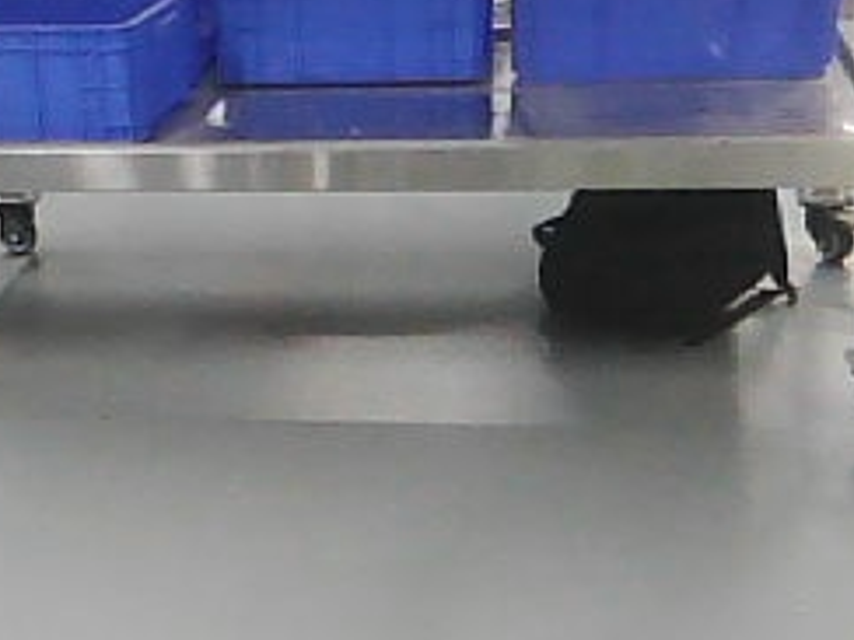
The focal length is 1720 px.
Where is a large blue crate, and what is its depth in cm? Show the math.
Position in the image: (642, 1)
Edge pixels: (515, 6), (837, 0)
Size in pixels = sqrt((837 - 515)**2 + (6 - 0)**2) = 322 px
True size ~ 42.2 cm
Distance from the camera = focal length * true size / size in pixels = 1720 * 42.2 / 322 = 225.4 cm
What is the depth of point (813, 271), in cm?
270.6
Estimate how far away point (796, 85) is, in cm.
233.9
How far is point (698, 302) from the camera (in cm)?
248.5
